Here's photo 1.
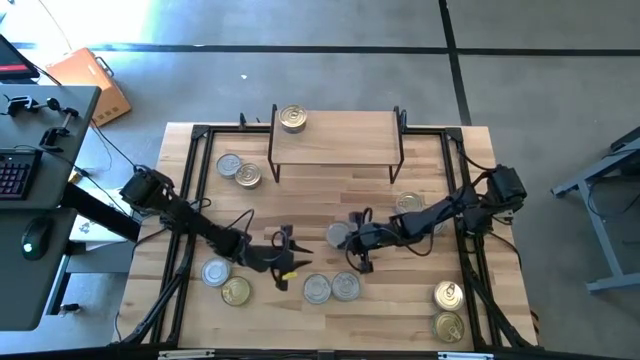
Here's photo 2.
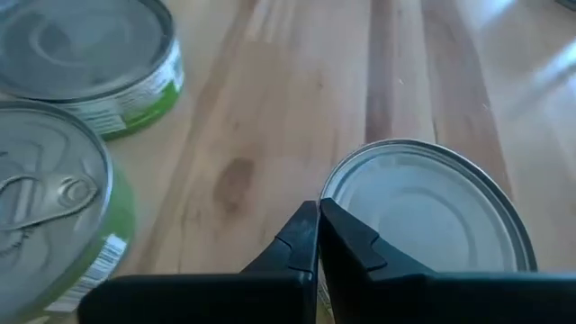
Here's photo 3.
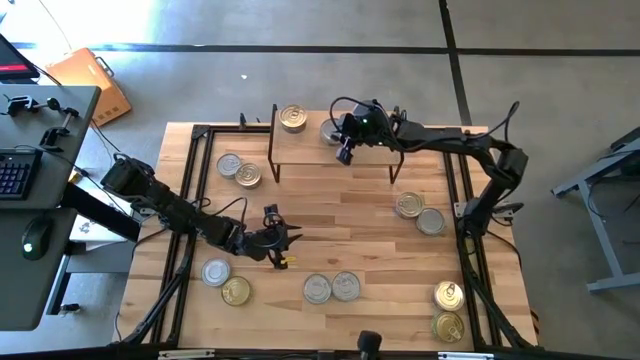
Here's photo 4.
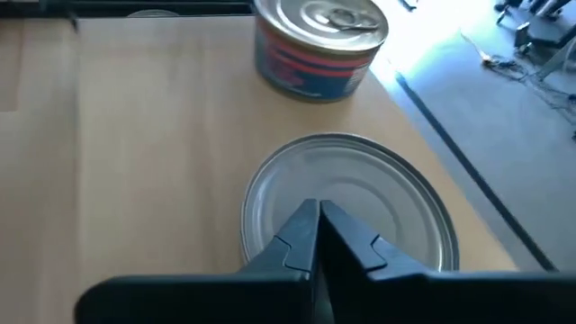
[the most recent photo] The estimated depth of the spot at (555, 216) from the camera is 147.9 centimetres.
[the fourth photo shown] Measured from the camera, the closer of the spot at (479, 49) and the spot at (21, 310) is the spot at (21, 310).
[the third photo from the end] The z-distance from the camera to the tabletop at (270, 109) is 16.7 centimetres.
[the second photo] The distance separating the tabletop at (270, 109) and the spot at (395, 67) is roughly 9.5 centimetres.
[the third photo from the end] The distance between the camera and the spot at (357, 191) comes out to 12.9 centimetres.
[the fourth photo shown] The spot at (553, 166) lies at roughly 168.0 centimetres from the camera.
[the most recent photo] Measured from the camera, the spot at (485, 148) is 164.4 centimetres away.
